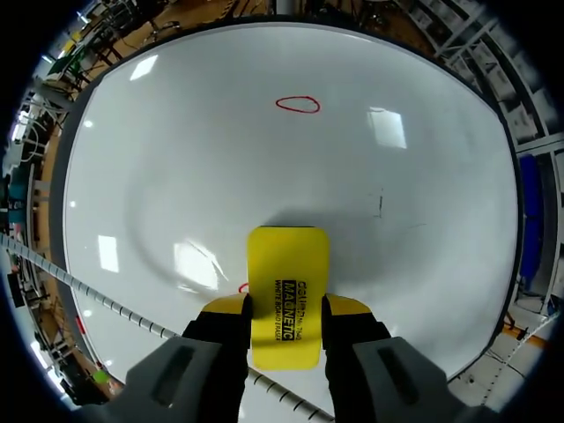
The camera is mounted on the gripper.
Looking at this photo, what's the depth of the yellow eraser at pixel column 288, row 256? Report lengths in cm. Around 10.7 cm
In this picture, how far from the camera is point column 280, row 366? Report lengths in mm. Around 100 mm
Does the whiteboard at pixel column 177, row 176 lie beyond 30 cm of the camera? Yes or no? No
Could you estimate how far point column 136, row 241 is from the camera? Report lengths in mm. Around 136 mm
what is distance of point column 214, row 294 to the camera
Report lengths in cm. Around 13.8 cm
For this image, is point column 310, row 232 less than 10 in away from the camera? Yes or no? Yes
